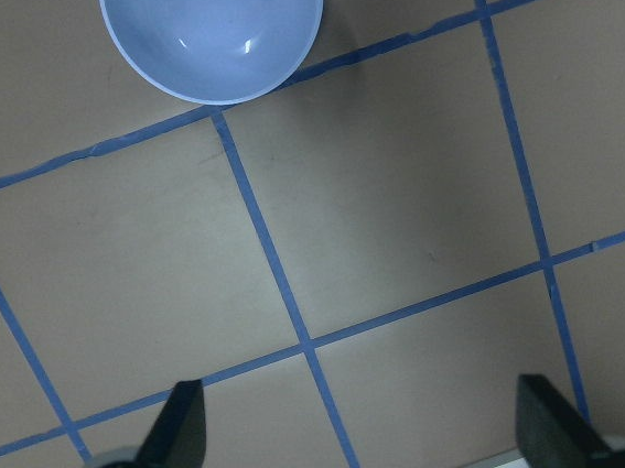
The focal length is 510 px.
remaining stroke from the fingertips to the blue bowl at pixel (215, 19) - 0.269 m.
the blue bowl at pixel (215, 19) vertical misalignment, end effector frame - Up: 0.177 m.
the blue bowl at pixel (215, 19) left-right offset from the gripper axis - Left: 0.096 m.
